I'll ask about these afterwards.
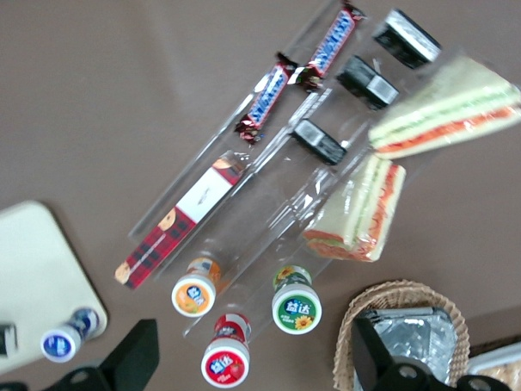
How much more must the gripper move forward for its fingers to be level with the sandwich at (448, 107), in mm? 199 mm
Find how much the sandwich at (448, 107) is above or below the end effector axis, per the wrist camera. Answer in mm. 131 mm up
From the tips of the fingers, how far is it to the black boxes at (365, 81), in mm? 346 mm
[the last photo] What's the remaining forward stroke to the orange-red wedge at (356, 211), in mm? 196 mm
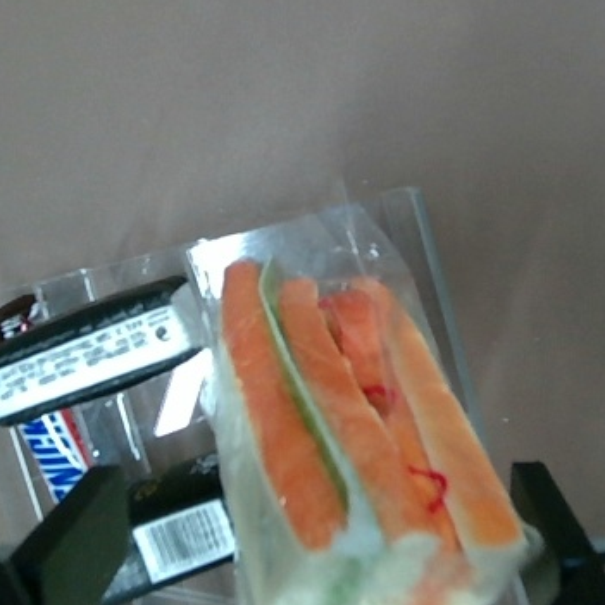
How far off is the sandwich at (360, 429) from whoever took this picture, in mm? 133 mm
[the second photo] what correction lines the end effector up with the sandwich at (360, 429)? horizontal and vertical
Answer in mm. 9 mm to the right and 18 mm up
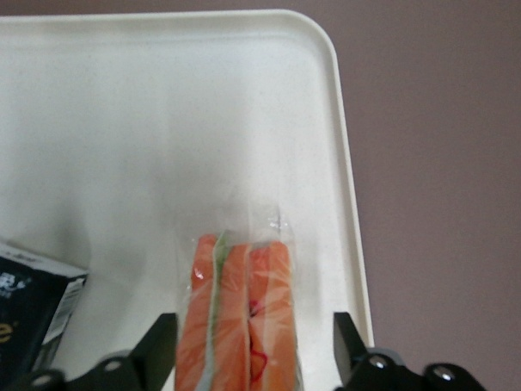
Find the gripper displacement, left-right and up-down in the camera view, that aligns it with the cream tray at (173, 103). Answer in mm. 57 mm to the left and 110 mm up
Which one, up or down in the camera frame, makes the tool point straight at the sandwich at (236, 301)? Up
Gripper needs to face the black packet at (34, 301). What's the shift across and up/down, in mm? 111 mm to the left and 6 mm up
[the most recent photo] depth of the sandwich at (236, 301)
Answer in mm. 142 mm
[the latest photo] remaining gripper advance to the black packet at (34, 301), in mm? 7 mm
